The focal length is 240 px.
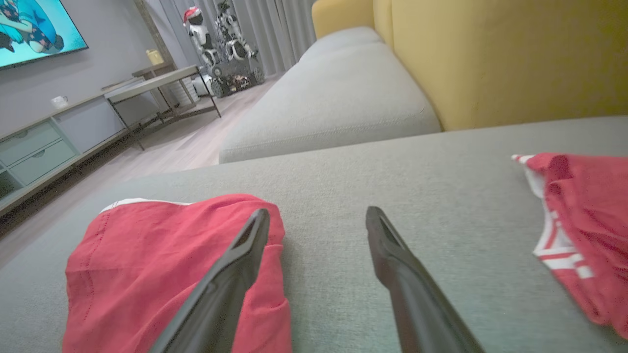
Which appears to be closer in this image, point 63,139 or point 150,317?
point 150,317

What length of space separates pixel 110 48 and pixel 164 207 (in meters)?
3.313

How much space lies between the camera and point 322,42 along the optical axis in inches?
74.53

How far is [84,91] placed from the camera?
6.968 ft

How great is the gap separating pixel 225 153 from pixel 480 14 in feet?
1.888

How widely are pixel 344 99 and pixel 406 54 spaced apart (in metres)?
0.481

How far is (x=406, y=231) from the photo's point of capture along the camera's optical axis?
0.203m

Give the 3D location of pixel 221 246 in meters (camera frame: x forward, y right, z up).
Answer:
(0.168, -0.065, -0.035)

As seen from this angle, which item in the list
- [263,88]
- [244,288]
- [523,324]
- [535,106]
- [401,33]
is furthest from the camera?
[263,88]

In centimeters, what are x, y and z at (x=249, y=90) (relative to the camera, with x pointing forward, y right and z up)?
(295.3, -79.7, 128.9)

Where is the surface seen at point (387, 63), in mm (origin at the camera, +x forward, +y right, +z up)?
(827, 252, 457)

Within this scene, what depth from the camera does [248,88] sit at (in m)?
3.063

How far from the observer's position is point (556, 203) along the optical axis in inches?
6.56

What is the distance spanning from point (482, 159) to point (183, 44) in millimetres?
4196

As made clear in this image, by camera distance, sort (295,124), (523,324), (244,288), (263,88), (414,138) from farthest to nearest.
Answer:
(263,88) → (295,124) → (414,138) → (523,324) → (244,288)

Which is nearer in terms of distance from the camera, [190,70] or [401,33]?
[401,33]

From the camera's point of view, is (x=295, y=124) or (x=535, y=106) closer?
(x=535, y=106)

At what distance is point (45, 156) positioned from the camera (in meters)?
1.606

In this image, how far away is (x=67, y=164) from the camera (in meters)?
1.733

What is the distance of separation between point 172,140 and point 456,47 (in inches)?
86.02

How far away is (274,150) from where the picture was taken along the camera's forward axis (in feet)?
1.899

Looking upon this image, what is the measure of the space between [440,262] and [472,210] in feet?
0.208

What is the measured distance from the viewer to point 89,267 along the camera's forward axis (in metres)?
0.169
